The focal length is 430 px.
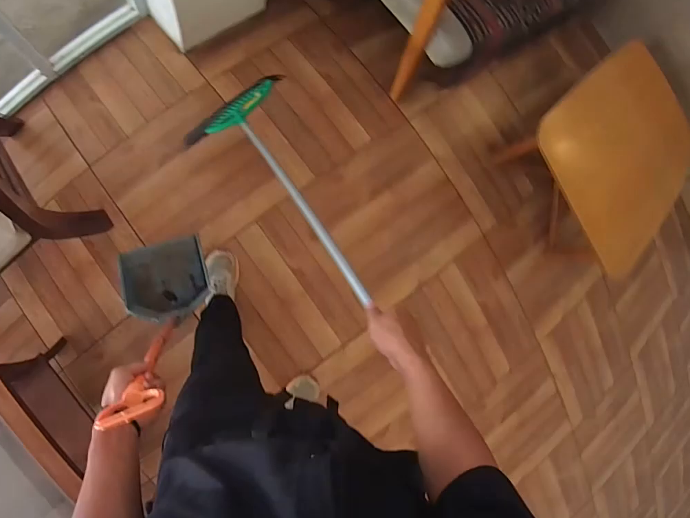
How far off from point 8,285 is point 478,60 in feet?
6.595

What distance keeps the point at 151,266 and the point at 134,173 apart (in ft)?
1.293

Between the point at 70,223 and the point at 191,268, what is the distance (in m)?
0.385

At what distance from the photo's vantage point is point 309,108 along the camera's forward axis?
142.7 centimetres

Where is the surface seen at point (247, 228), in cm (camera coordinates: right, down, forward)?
(-31.5, -10.3, 136.3)

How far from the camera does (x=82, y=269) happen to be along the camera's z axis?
1.245m

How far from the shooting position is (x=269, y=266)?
53.89 inches

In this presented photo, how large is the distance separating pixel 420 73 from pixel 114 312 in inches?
56.49

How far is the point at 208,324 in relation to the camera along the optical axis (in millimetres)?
1120

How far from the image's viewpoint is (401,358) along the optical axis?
52.6 cm

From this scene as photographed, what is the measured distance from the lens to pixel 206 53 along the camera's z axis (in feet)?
4.419

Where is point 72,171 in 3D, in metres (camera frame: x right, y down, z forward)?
(-0.912, -0.338, 1.234)

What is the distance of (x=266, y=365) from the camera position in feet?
4.404

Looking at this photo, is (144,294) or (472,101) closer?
(144,294)

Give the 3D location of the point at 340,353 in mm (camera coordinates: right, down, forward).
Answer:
(-12, 321, 1429)

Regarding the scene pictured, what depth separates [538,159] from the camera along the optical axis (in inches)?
65.49

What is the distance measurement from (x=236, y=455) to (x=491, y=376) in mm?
1411

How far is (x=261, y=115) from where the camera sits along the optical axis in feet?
4.576

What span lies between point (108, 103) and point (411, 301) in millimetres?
1278
